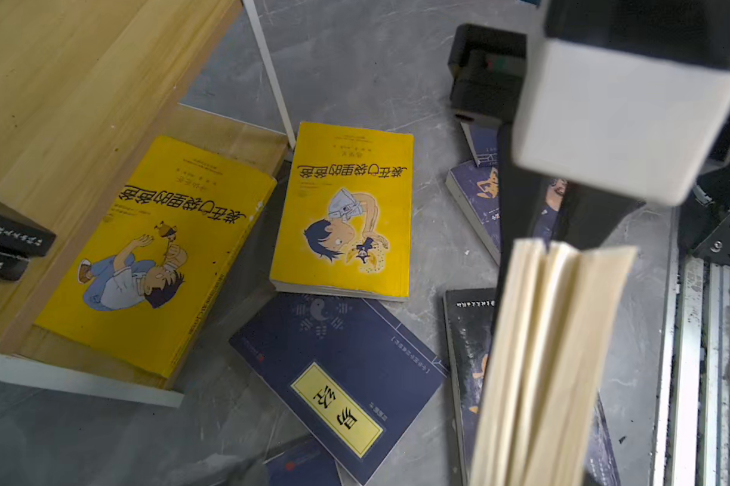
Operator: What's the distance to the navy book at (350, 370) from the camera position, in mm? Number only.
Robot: 395
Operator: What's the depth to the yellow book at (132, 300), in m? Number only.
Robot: 0.365
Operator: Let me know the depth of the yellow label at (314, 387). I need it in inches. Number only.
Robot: 15.0
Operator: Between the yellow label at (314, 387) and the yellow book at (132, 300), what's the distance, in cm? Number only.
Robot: 18.1
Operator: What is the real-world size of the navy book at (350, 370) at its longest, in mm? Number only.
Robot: 181
